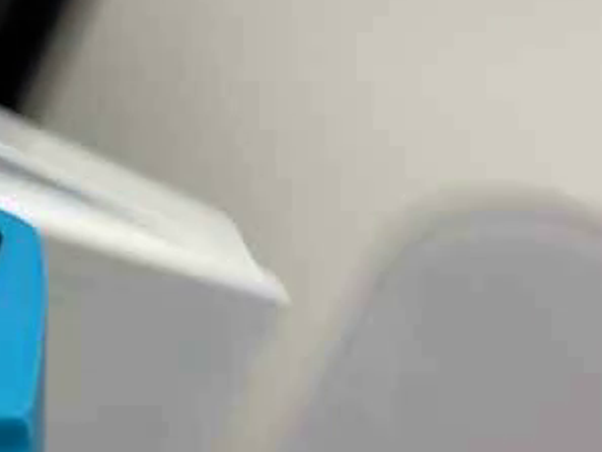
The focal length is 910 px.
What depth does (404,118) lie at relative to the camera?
2.812ft

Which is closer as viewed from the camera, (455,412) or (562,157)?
(455,412)

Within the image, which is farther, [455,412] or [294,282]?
[294,282]

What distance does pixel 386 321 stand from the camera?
0.260 metres

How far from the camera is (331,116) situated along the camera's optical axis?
2.877 ft

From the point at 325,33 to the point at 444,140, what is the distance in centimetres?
15.7

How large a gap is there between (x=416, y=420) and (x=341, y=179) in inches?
24.23

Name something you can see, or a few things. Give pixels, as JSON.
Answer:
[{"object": "white door", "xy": [110, 351]}]

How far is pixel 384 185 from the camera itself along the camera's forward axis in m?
0.855

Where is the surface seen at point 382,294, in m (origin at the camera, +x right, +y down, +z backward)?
(0.022, 0.019, -0.261)

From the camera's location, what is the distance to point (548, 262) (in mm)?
250

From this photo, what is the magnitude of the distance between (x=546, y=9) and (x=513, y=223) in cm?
63.7

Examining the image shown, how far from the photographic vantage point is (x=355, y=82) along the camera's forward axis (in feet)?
2.867

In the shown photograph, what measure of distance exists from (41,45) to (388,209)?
1.381ft

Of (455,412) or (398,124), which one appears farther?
(398,124)

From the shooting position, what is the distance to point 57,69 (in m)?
0.962

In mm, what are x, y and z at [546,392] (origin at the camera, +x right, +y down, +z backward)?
(62, 42, -251)

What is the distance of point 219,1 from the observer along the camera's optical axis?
3.022 ft
